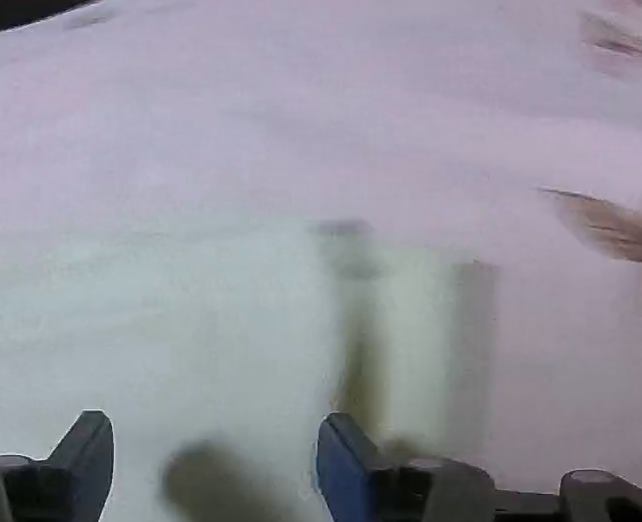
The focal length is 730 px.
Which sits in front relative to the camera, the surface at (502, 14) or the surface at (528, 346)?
the surface at (528, 346)

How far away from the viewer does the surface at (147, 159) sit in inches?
11.8 inches

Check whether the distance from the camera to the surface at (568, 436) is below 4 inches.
no

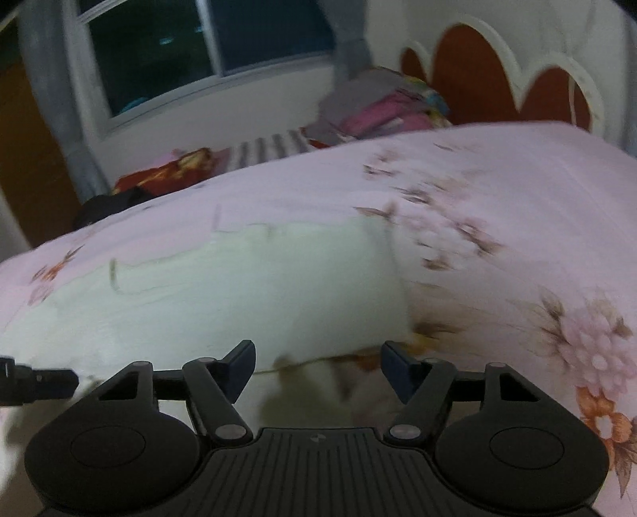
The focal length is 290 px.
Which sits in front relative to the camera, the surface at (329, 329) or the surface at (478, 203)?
the surface at (329, 329)

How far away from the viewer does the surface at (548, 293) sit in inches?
7.2 inches

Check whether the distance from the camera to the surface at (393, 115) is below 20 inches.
no

